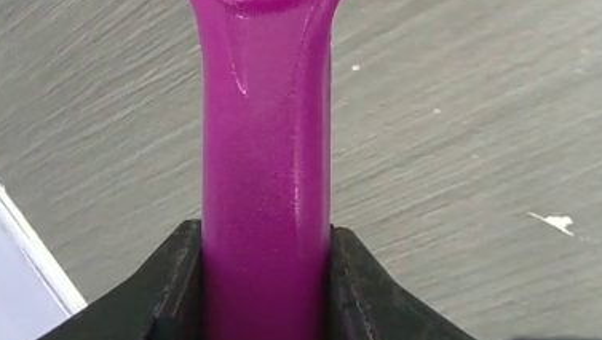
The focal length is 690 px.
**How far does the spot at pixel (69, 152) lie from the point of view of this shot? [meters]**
About 0.438 m.

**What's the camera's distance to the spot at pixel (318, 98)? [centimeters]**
About 12.0 cm.

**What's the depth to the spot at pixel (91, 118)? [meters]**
About 0.420 m.

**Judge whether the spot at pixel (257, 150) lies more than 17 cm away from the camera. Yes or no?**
No.

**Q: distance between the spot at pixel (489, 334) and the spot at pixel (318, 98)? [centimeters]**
About 30.9 cm.

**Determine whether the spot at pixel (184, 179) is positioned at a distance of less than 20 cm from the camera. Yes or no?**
No.

